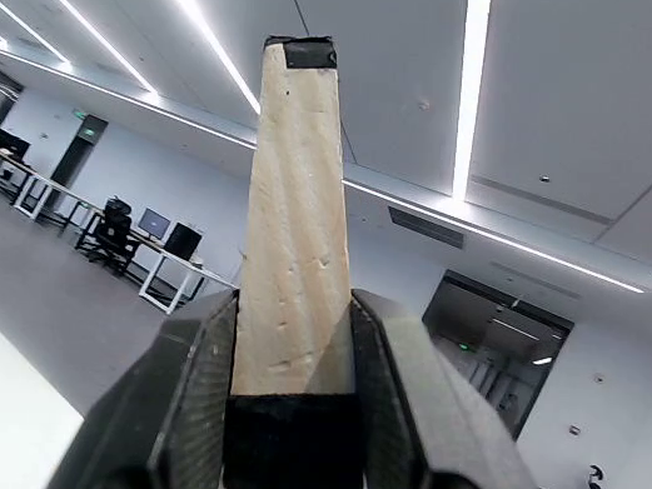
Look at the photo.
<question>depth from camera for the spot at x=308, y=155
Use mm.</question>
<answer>110 millimeters</answer>
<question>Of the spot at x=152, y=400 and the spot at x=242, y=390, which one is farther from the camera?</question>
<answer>the spot at x=242, y=390</answer>
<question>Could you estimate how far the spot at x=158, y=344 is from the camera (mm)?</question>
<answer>67 millimeters</answer>
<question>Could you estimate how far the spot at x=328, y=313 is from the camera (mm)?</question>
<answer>91 millimeters</answer>
